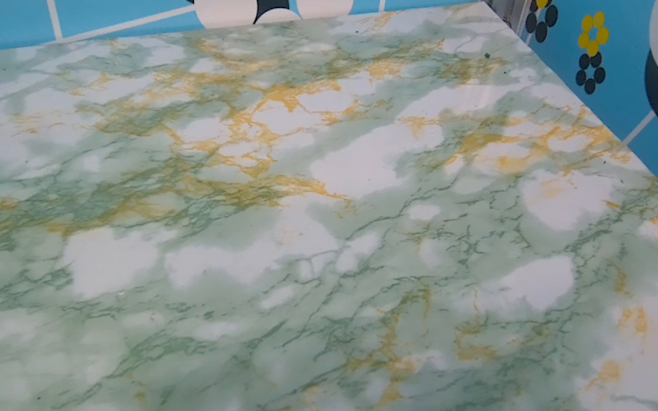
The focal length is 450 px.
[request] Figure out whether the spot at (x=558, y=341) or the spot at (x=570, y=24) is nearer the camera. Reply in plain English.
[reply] The nearer one is the spot at (x=558, y=341).
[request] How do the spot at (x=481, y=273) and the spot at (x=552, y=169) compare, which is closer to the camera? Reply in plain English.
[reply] Closer: the spot at (x=481, y=273)
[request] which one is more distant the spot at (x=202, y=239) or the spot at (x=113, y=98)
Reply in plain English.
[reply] The spot at (x=113, y=98) is further away.
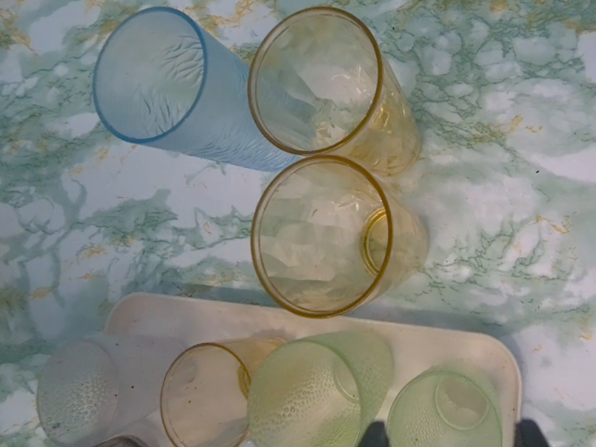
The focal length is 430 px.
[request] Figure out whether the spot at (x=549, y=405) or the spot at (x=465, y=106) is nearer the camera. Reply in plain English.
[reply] The nearer one is the spot at (x=549, y=405).
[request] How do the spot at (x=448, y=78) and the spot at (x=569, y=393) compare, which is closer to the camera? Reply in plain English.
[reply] Closer: the spot at (x=569, y=393)
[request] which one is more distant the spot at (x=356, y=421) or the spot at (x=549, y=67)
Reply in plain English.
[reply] The spot at (x=549, y=67) is further away.
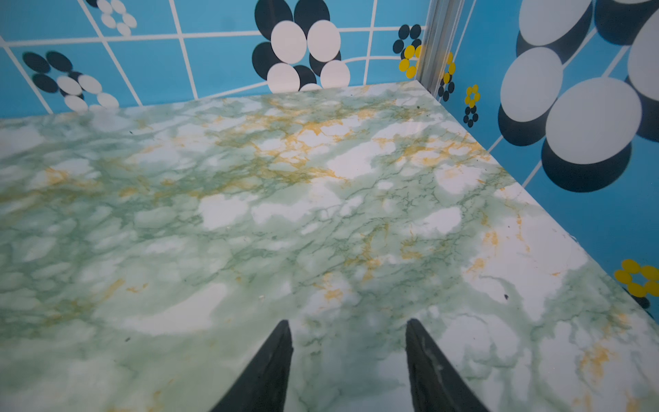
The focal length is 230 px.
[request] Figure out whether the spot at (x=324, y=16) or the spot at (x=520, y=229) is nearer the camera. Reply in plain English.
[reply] The nearer one is the spot at (x=520, y=229).
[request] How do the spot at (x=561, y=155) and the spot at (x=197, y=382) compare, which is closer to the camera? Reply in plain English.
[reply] Closer: the spot at (x=197, y=382)
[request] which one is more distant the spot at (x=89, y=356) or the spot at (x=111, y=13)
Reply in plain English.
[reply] The spot at (x=111, y=13) is further away.
